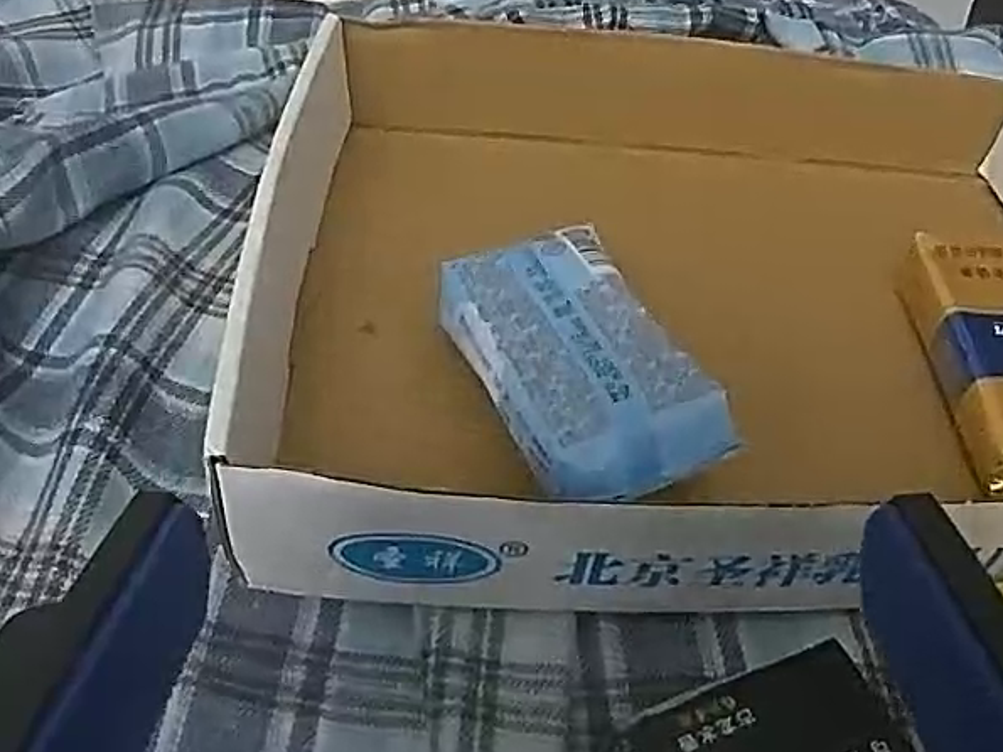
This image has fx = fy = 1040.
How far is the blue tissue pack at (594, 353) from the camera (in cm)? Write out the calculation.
Actual span ≈ 4.0 cm
Endpoints: (499, 413), (651, 318)
Apparent span = √((651 - 499)² + (413 - 318)²) = 179 px
Depth = focal length × actual span / apparent span = 1040 × 4.0 / 179 = 23.2 cm
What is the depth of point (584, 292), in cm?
23.7
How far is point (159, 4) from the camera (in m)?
0.38
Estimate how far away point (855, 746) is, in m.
0.16
